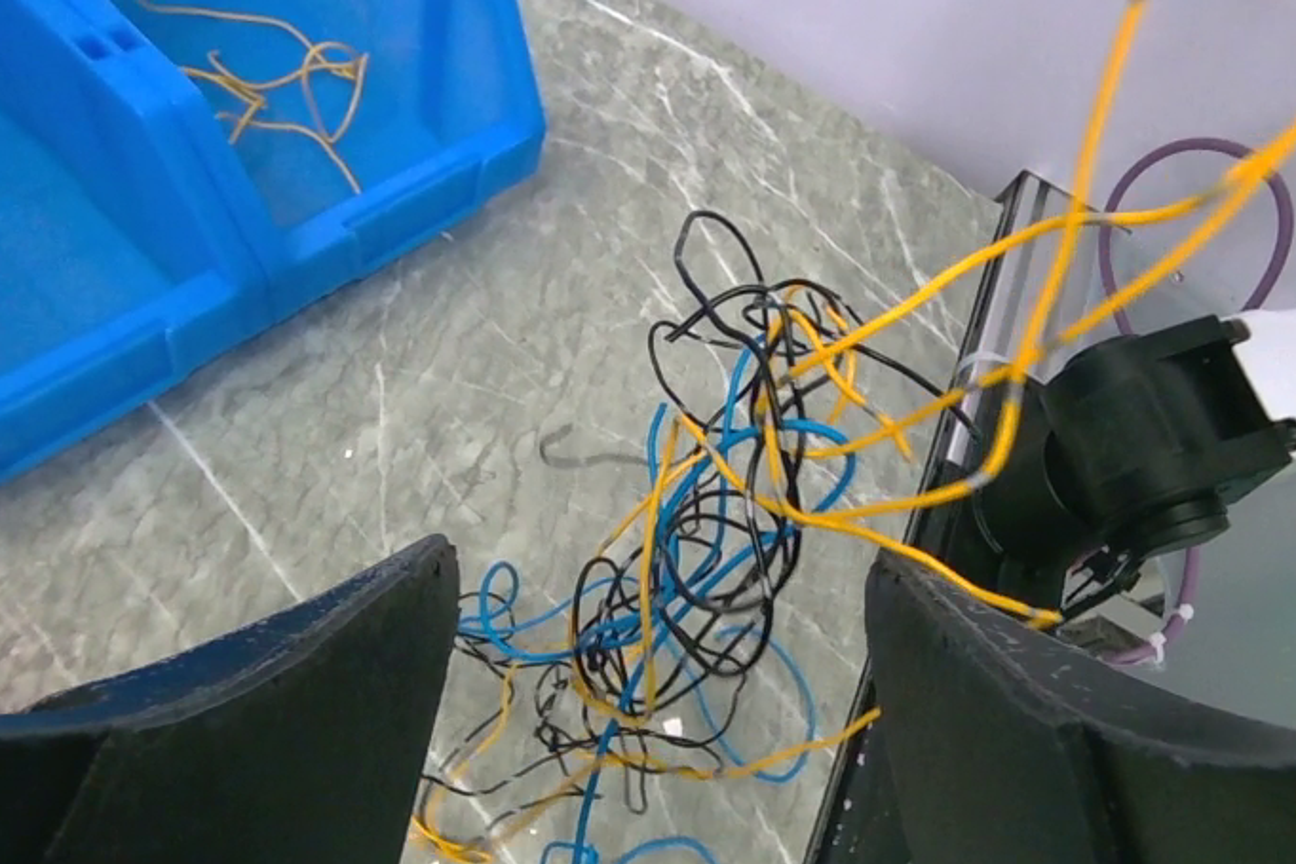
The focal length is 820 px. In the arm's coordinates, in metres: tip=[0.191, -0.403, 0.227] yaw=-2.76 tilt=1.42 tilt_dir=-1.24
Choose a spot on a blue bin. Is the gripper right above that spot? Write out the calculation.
Blue bin: at (113, 238)
Going straight down, the gripper lands at: (514, 756)
Error right in the picture ~ -0.201 m
Error up in the picture ~ 0.200 m
Picture right, in the arm's axes = (cos(yaw), sin(yaw)) = (cos(-2.76), sin(-2.76)) = (-0.928, -0.372)
Picture up, in the arm's axes = (-sin(yaw), cos(yaw)) = (0.372, -0.928)
Move = error right * picture right + error up * picture up = -0.201 * (-0.928, -0.372) + 0.200 * (0.372, -0.928) = (0.261, -0.111) m
Target = tip + move = (0.191, -0.403) + (0.261, -0.111) = (0.452, -0.514) m
Distance to move = sqrt(0.261**2 + (-0.111)**2) = 0.284 m
Lined up (within 0.02 m)? 0.284 >= 0.02, so no
